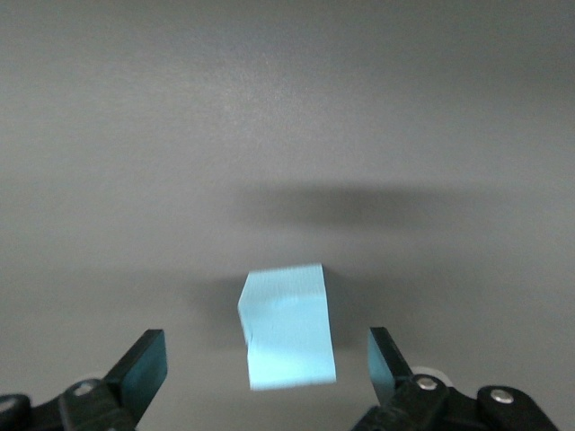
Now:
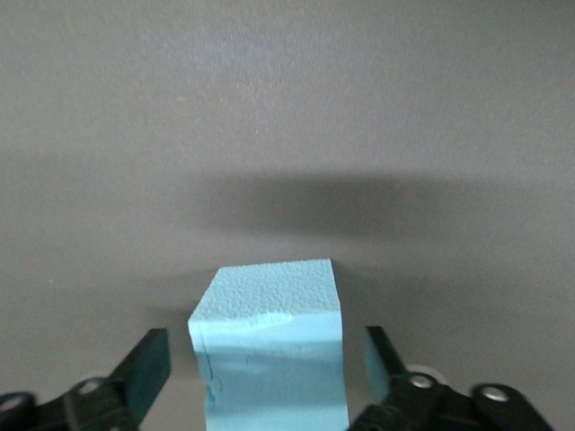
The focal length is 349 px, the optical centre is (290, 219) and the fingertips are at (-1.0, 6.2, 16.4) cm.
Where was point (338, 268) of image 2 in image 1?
[331, 269]
